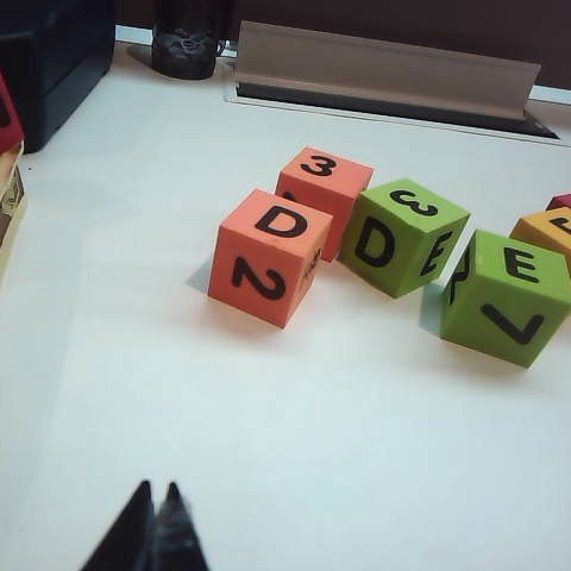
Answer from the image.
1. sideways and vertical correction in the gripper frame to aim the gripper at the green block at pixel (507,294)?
right by 16.6 cm, down by 6.4 cm
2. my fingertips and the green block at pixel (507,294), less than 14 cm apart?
no
